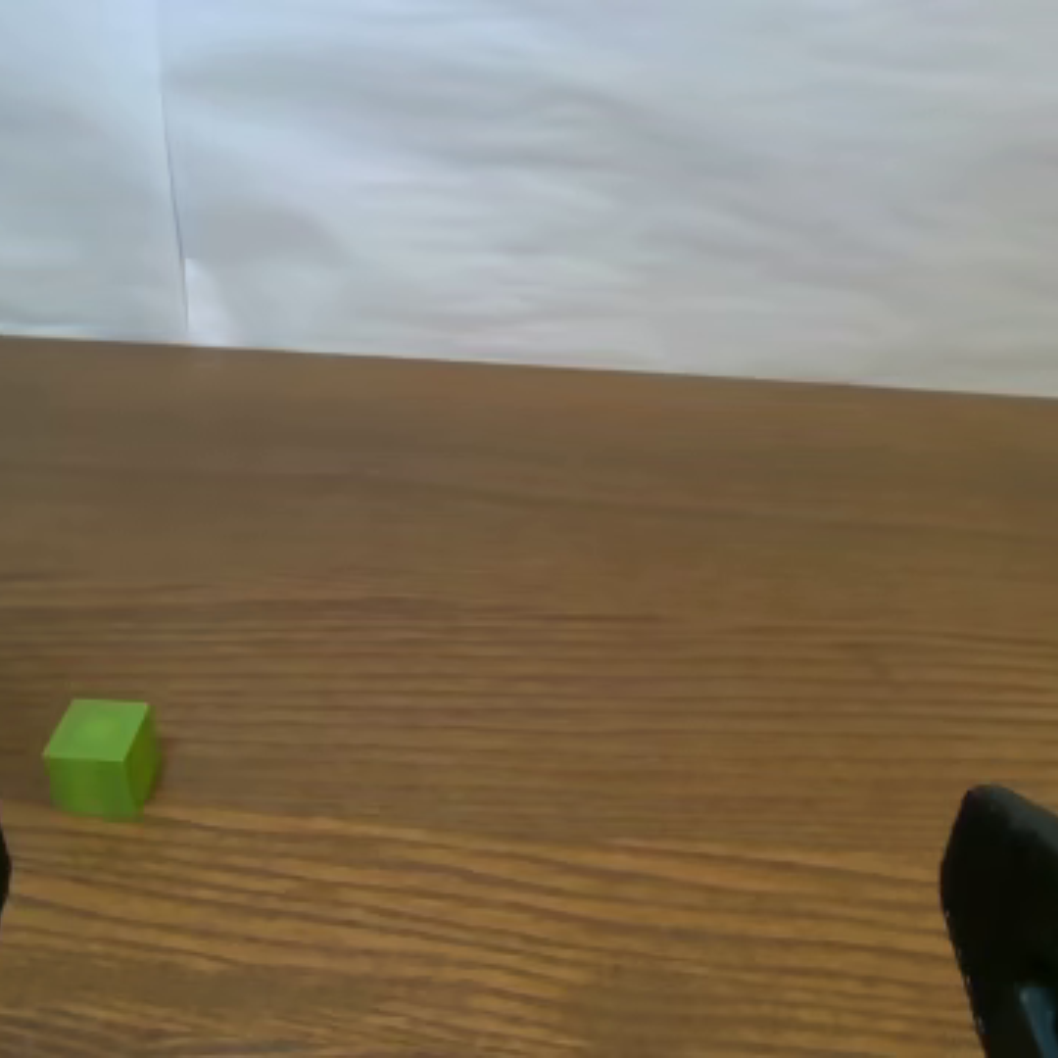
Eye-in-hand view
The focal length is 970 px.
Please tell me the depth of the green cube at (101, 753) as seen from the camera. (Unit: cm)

30.2

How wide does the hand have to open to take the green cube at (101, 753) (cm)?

3.6

